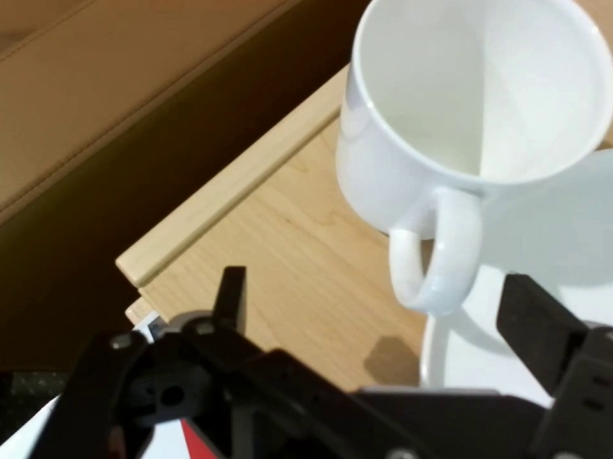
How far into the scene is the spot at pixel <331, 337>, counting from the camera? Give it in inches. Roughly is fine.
9in
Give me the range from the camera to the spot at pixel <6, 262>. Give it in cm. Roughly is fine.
30cm
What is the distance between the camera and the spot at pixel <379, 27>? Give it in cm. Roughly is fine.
17cm
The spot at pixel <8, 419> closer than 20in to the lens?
nope
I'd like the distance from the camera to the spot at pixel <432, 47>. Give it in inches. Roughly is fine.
8in
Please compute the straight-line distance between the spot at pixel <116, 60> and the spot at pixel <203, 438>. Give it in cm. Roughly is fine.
28cm
